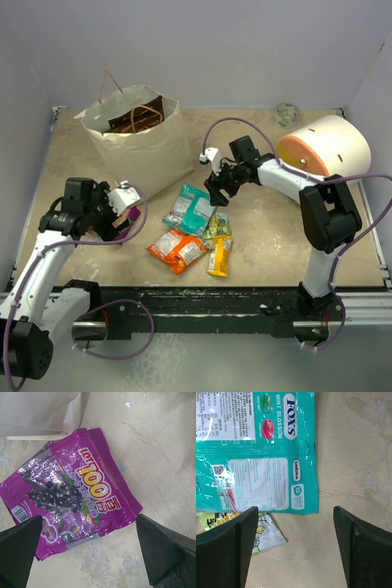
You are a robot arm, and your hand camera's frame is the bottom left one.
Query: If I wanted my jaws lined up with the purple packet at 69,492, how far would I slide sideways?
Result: For the purple packet at 69,492: 2.7 cm left.
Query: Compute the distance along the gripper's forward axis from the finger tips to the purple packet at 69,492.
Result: Roughly 5.3 cm.
